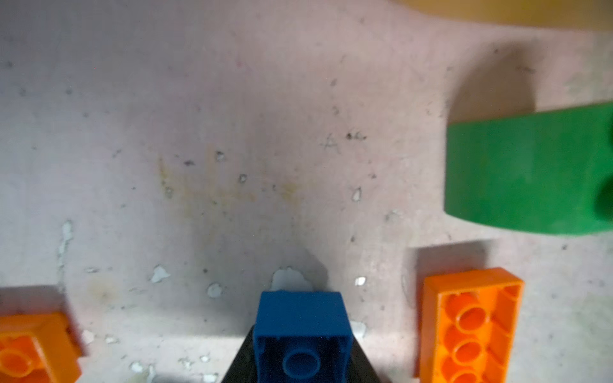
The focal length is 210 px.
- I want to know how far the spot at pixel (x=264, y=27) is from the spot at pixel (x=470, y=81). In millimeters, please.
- It comes to 67 millimeters.
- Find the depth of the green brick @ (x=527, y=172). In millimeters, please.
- 58 millimeters.
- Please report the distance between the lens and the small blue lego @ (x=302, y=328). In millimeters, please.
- Estimated at 72 millimeters.
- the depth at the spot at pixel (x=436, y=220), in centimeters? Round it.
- Somewhere near 8 centimeters.
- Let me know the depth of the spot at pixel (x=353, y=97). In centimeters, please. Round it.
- Maybe 7 centimeters.
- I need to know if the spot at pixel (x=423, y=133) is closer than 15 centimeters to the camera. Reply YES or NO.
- YES.
